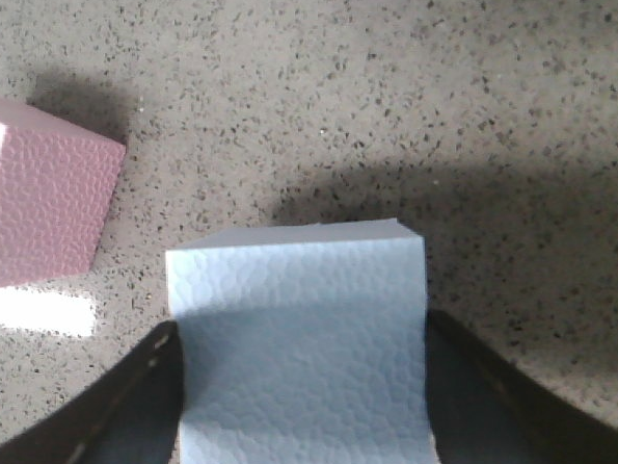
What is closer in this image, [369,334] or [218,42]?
[369,334]

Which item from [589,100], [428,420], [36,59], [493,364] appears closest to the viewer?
[493,364]

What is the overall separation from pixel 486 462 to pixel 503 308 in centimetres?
9.9

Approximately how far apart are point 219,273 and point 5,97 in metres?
0.195

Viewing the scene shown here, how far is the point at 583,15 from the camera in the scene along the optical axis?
0.537 ft

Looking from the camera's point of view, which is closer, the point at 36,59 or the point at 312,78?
the point at 312,78

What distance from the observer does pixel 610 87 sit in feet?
0.533

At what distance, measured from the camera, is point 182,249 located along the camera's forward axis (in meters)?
0.109

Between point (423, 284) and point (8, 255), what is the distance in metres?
0.151

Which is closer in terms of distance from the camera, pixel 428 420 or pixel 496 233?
pixel 428 420

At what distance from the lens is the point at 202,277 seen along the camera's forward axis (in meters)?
0.107

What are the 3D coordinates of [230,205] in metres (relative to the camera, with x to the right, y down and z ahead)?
(-0.032, -0.011, 0.205)

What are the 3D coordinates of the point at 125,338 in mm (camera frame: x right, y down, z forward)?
(-80, 46, 224)

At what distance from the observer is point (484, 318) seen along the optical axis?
0.581 ft

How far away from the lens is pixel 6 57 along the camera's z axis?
0.238 meters

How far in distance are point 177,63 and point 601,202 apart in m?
0.165

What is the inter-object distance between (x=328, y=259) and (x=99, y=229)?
5.93 inches

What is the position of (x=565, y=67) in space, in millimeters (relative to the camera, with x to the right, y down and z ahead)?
(82, -53, 166)

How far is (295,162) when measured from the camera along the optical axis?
196mm

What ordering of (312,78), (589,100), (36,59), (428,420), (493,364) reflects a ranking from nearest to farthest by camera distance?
(493,364) < (428,420) < (589,100) < (312,78) < (36,59)

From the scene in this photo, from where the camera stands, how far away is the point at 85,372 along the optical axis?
0.759 ft

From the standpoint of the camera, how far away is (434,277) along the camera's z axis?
182mm

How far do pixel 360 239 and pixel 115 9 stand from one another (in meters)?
0.176
